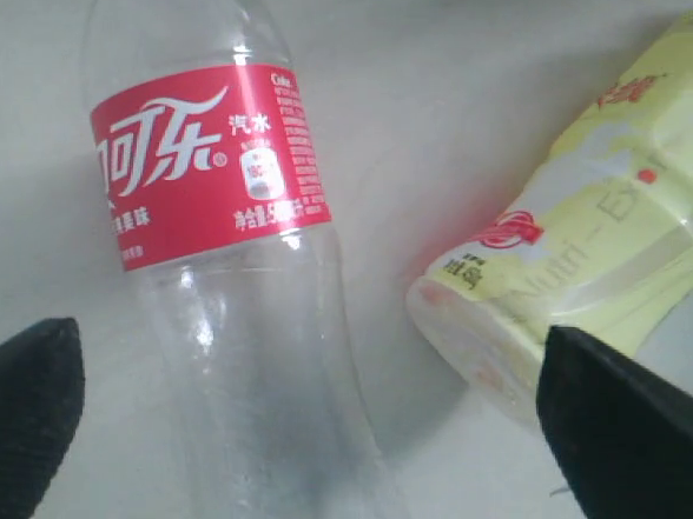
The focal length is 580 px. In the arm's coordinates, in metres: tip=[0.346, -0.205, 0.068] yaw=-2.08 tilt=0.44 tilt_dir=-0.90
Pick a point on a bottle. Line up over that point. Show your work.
Bottle: pixel (228, 239)
Going straight down, the gripper lands at: (273, 310)
Offset right in the image: about -0.018 m
Offset up in the image: about 0.026 m
Image right, in the arm's axes = (cos(yaw), sin(yaw)) = (cos(-2.08), sin(-2.08)) = (-0.487, -0.873)
Image up, in the arm's axes = (-sin(yaw), cos(yaw)) = (0.873, -0.487)
Move = offset right * image right + offset up * image up = -0.018 * (-0.487, -0.873) + 0.026 * (0.873, -0.487) = (0.031, 0.003) m
Target = tip + move = (0.346, -0.205) + (0.031, 0.003) = (0.377, -0.202) m
Length of the move = sqrt(0.031^2 + 0.003^2) = 0.031 m
Lined up to begin with (within 0.02 m)? 0.031 >= 0.02, so no
